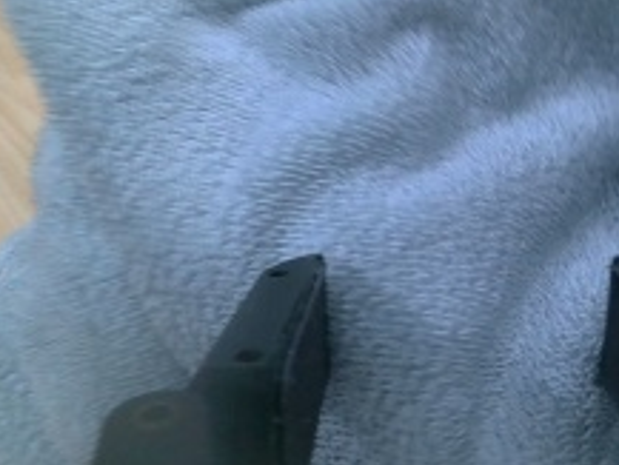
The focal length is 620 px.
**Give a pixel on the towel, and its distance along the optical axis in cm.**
(x=452, y=106), 14 centimetres

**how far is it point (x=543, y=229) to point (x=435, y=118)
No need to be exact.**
I'd say 4 centimetres.

